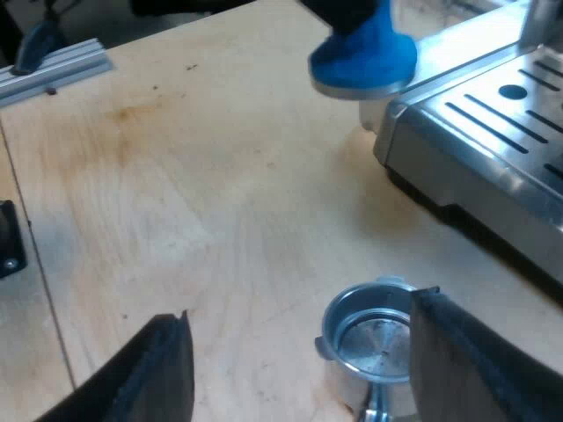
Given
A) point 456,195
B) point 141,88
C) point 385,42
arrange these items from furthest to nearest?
point 141,88 → point 456,195 → point 385,42

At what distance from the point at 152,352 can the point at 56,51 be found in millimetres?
542

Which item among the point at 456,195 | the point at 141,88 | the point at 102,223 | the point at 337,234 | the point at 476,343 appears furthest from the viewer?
the point at 141,88

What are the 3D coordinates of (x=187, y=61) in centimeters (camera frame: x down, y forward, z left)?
(-16.2, 55.1, 10.4)

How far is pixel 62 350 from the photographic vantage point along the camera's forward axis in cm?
31.1

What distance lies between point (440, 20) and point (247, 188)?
234 millimetres

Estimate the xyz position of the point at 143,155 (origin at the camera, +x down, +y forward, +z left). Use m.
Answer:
(-0.054, 0.442, 0.120)

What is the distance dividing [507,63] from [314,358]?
0.797 ft

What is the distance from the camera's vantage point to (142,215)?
388 millimetres

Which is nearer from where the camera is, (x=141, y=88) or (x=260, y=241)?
(x=260, y=241)

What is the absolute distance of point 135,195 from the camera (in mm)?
405

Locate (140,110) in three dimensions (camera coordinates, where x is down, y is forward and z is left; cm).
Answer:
(-10.1, 49.3, 13.6)

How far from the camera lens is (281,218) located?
370 mm

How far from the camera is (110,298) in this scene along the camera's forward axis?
335 mm

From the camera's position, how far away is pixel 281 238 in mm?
356

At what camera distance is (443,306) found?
0.363 ft

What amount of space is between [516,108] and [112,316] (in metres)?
0.278

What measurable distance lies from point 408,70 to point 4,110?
0.433 meters

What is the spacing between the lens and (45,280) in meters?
0.353

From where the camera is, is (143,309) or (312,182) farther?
(312,182)

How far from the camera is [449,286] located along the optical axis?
1.029 feet

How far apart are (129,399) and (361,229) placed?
28.1 centimetres

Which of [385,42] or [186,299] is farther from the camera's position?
[186,299]
